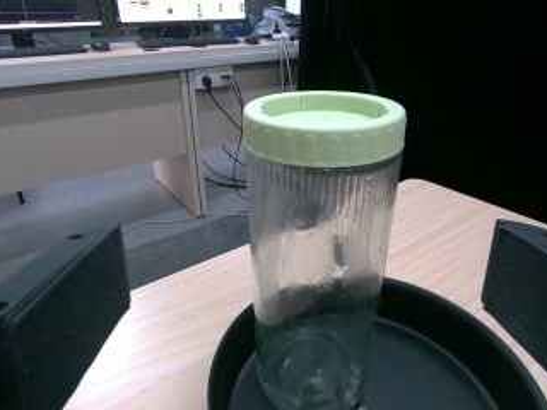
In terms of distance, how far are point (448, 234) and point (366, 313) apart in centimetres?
31.4

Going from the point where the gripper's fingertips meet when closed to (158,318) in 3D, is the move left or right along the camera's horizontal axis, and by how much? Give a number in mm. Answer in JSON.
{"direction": "left", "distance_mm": 120}

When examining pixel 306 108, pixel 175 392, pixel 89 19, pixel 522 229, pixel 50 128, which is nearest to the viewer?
pixel 522 229

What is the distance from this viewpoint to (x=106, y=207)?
1901 mm

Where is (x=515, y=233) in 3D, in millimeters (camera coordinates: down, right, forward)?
(6, 55, 84)

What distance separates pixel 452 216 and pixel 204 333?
0.373m

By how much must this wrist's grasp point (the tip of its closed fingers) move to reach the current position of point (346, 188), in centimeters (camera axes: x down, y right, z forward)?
(-1.5, 2.2, 5.1)

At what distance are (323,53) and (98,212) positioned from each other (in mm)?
1314

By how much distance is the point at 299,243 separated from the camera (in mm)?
181

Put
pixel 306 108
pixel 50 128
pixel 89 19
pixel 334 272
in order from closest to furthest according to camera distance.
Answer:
pixel 334 272
pixel 306 108
pixel 50 128
pixel 89 19

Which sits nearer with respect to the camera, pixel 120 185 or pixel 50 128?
pixel 50 128

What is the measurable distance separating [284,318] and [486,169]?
1103 millimetres

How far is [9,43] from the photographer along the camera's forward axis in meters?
1.505

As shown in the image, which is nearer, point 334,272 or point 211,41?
point 334,272

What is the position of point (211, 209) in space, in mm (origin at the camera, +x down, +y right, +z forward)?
(22, -314, 1870)

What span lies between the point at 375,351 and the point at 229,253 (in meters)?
0.208

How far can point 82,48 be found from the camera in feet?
4.735

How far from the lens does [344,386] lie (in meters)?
0.234

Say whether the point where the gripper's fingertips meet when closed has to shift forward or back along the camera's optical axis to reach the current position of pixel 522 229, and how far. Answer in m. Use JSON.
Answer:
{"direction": "back", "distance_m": 0.028}

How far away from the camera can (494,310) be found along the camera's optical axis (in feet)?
0.299

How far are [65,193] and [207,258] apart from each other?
1.076 m

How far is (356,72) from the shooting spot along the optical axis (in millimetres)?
1398

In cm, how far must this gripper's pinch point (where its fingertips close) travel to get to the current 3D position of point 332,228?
6.3

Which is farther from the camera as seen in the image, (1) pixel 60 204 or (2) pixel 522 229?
(1) pixel 60 204

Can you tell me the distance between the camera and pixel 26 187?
1356 millimetres

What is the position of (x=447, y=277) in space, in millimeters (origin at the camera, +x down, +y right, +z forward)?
(79, 188, 400)

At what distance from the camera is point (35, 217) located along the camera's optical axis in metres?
1.818
